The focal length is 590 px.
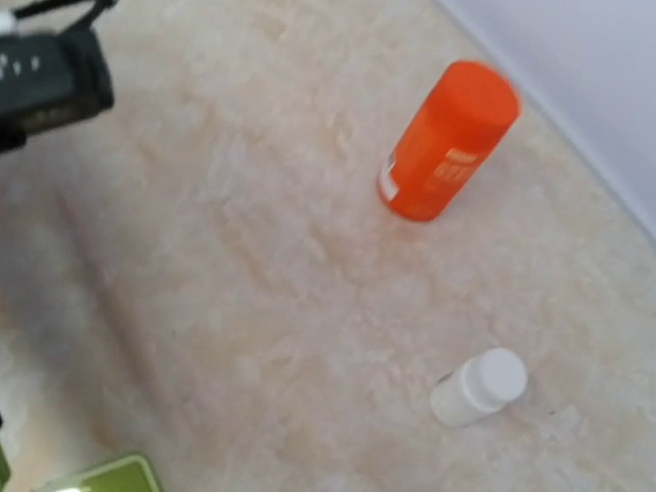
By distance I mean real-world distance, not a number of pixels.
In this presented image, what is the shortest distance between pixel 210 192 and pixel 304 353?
0.119 meters

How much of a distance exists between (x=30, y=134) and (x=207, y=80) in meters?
0.250

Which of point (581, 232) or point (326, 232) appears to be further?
point (581, 232)

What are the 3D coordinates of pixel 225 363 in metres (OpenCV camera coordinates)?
(-0.056, 0.064, 0.318)

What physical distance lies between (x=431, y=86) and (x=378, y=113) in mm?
72

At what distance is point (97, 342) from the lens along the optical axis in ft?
0.985

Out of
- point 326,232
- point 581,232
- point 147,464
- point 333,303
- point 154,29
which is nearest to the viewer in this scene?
point 147,464

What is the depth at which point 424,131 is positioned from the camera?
35.2 centimetres

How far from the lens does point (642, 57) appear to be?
464 millimetres

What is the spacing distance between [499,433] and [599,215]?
234mm

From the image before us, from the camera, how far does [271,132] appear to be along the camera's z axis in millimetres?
410

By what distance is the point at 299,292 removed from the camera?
0.354 meters

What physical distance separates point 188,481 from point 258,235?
15.3 cm

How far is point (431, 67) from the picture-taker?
50.4cm

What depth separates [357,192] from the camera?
40.7 centimetres

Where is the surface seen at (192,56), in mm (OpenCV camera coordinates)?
(-101, -141, 423)

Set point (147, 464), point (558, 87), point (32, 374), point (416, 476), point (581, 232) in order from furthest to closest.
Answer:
point (558, 87), point (581, 232), point (416, 476), point (32, 374), point (147, 464)

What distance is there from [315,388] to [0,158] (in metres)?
0.236

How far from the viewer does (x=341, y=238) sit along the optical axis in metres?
0.383

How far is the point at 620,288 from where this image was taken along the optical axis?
0.446m

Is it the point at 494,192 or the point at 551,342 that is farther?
the point at 494,192

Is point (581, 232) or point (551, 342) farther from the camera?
point (581, 232)

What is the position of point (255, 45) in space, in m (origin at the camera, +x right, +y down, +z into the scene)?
(-0.057, -0.157, 0.448)
